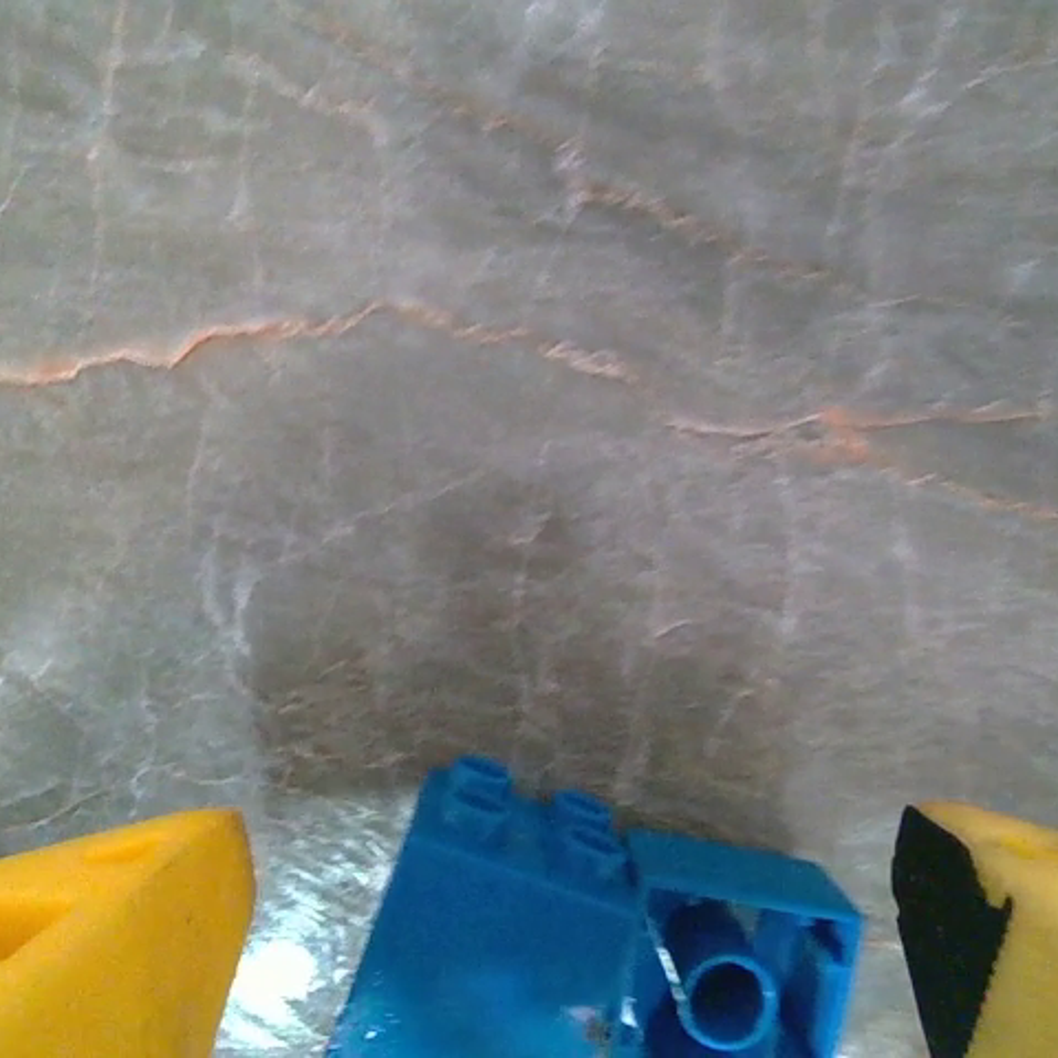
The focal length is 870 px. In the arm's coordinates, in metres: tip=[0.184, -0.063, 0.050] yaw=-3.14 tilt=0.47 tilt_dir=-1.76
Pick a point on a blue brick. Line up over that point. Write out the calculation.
Blue brick: pixel (516, 937)
Where the gripper would land: (537, 750)
Gap right in the image ~ -0.005 m
Gap up in the image ~ -0.014 m
Image right, in the arm's axes = (cos(yaw), sin(yaw)) = (cos(-3.14), sin(-3.14)) = (-1.000, -0.002)
Image up, in the arm's axes = (-sin(yaw), cos(yaw)) = (0.002, -1.000)
Move = gap right * image right + gap up * image up = -0.005 * (-1.000, -0.002) + (-0.014) * (0.002, -1.000) = (0.005, 0.014) m
Target = tip + move = (0.184, -0.063) + (0.005, 0.014) = (0.189, -0.049) m
Length of the move = sqrt(0.005**2 + 0.014**2) = 0.015 m
Lined up before moving (within 0.02 m)? 0.015 < 0.02, so yes
